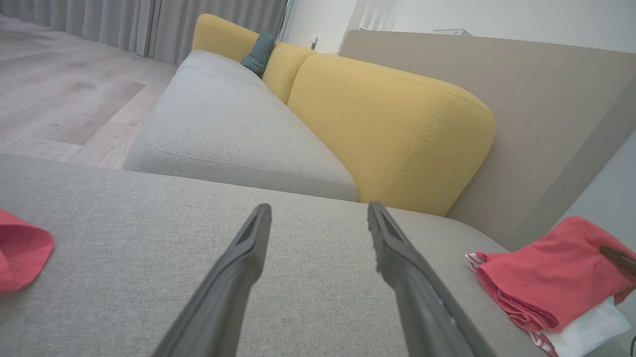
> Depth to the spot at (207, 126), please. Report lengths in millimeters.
582
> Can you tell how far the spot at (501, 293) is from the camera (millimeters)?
332
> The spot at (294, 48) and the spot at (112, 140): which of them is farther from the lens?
spot at (294, 48)
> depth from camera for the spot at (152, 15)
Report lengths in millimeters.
2735
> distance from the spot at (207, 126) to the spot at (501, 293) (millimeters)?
646
